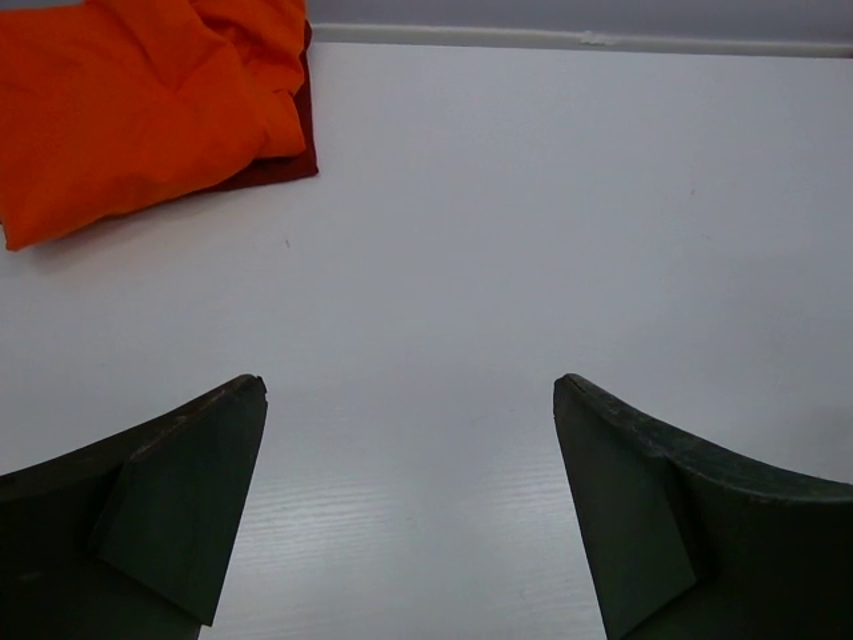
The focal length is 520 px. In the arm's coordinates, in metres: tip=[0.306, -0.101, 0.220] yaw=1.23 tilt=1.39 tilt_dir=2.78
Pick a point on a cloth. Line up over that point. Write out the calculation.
Cloth: pixel (137, 103)
Spot straight below the gripper: (392, 511)
Error right in the image ≈ -0.201 m
Error up in the image ≈ 0.279 m
Image right, in the arm's axes = (cos(yaw), sin(yaw)) = (cos(1.23), sin(1.23)) = (0.334, 0.942)
Image up, in the arm's axes = (-sin(yaw), cos(yaw)) = (-0.942, 0.334)
Move = error right × image right + error up × image up = -0.201 × (0.334, 0.942) + 0.279 × (-0.942, 0.334) = (-0.330, -0.096) m
Target = tip + move = (0.306, -0.101) + (-0.330, -0.096) = (-0.024, -0.197) m
Length of the move = √((-0.330)² + (-0.096)²) = 0.344 m
Lined up to begin with (within 0.02 m)? 0.344 ≥ 0.02, so no
